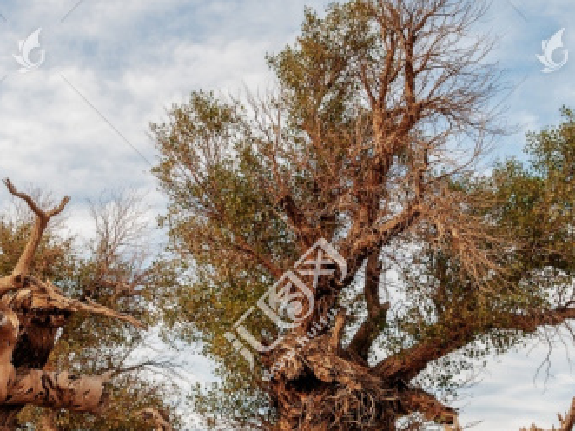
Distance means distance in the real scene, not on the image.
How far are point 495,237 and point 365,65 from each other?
4070 millimetres

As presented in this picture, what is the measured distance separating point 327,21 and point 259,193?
3.69 m

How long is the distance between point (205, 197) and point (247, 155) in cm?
105

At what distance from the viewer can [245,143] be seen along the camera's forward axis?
1836 cm

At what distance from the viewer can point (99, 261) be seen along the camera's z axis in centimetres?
1880

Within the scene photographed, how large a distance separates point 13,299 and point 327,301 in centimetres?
611

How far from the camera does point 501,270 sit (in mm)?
15900

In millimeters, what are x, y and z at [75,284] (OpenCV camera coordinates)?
(-4055, 1320, 20033)

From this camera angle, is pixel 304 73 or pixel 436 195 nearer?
pixel 436 195

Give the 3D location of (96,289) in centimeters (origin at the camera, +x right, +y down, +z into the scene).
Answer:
(-301, 117, 1648)

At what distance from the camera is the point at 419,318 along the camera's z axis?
17.7 metres

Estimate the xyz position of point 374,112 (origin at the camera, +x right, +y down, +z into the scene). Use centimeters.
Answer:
(143, -169, 1751)

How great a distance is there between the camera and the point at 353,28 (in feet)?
63.7

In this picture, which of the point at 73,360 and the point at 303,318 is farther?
the point at 73,360

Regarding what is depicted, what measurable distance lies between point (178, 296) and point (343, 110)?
14.8 ft

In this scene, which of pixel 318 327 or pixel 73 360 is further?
pixel 73 360

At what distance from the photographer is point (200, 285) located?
18628mm

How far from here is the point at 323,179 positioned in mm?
17400

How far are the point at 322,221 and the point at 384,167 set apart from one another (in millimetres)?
1417

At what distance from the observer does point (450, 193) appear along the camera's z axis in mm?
16268

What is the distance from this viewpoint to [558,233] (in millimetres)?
17423
